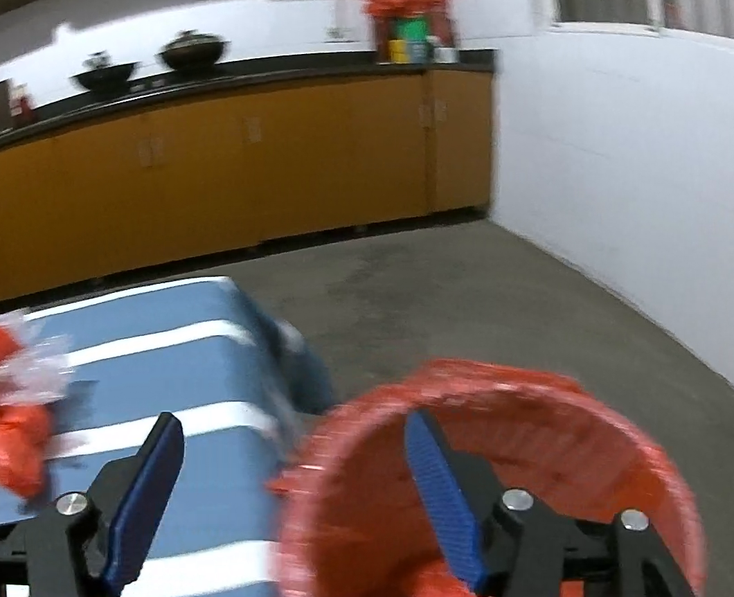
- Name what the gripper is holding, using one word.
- Nothing
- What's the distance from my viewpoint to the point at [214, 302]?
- 0.46 meters
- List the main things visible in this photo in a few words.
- Cabinets, countertop, dark bowls, striped cloth, red-lined bin, plastic bags, gripper
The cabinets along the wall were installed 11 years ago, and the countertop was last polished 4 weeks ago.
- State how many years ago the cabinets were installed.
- The cabinets were installed 11 years ago.
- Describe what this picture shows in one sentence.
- A gripper with two blue-padded fingers is open near a red-lined bin beside a blue-and-white striped surface, with brown cabinets and a dark countertop across the room.
